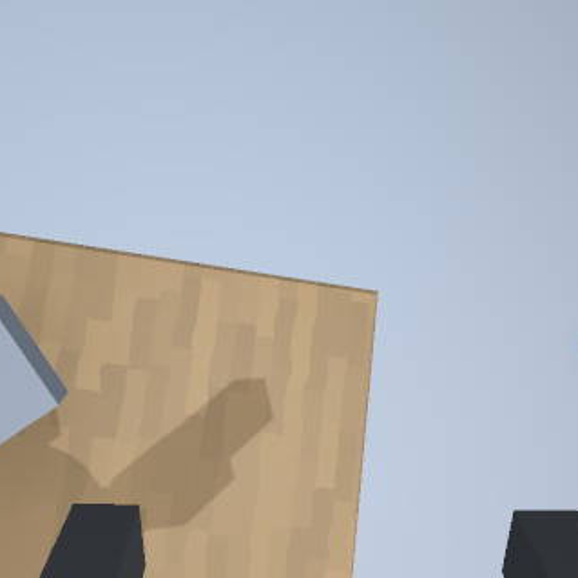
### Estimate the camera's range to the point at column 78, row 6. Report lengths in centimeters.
109.8 cm.

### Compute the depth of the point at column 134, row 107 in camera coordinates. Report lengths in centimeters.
111.8 cm.

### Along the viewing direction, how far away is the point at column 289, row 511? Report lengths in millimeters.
232 mm.

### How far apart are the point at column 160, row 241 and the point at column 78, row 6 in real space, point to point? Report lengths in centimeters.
51.3 cm.

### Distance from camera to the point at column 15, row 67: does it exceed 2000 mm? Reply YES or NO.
NO.

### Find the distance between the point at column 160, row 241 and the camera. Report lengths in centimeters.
111.4 cm.

